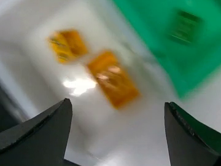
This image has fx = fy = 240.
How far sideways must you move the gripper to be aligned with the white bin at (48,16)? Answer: About 90 mm left, I think.
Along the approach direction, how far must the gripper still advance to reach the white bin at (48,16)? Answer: About 155 mm.
